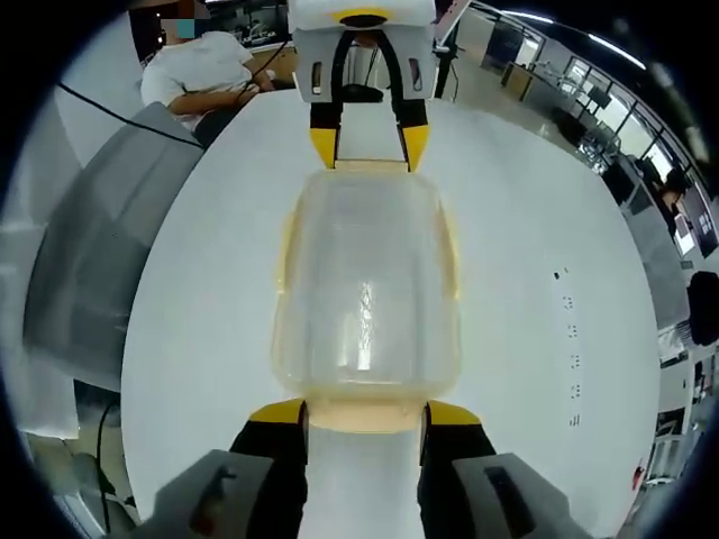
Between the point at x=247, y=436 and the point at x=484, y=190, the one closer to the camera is the point at x=247, y=436.
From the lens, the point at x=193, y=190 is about 28.2 centimetres away.
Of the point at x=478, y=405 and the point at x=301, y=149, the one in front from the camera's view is the point at x=478, y=405.
